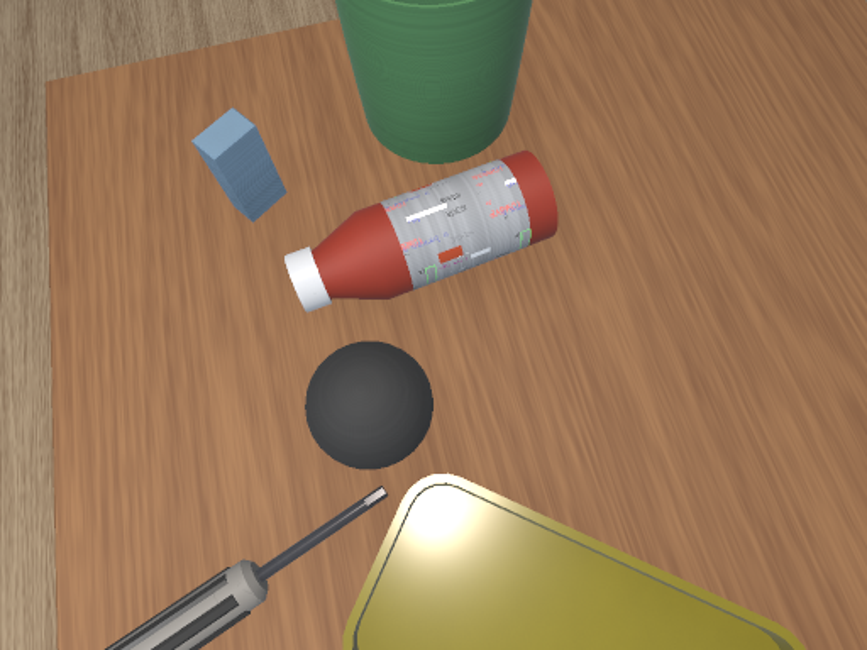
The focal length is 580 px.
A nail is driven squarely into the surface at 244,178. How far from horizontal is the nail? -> 0°
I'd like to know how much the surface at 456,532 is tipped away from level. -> 0°
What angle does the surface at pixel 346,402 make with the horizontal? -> 16°
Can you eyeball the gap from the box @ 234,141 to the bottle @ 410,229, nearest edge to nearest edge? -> 0.045 m
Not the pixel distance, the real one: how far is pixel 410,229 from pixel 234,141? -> 0.094 m
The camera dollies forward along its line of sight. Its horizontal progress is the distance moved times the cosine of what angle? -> 69°
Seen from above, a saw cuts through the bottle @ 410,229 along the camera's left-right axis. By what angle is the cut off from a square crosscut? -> 72°
